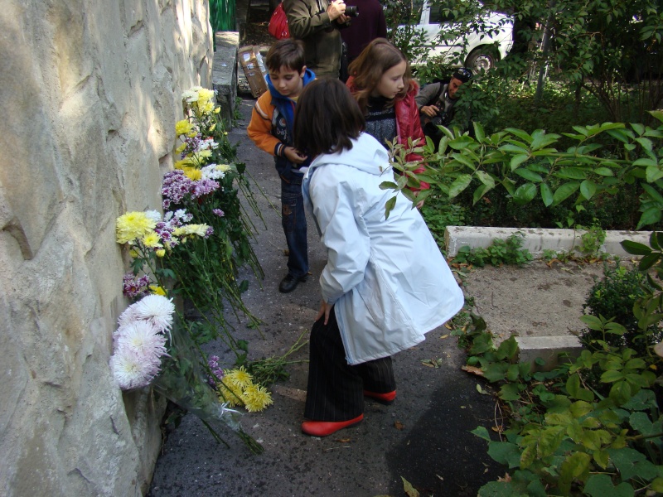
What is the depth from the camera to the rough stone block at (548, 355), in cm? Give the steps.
Edges: (519, 350), (582, 348)
Actual size across the view ≈ 34.9 cm
Size in pixels = √((582 − 519)² + (350 − 348)²) = 63 px
Focal length ≈ 550 px
Depth = focal length × actual size / size in pixels = 550 × 34.9 / 63 = 304.7 cm
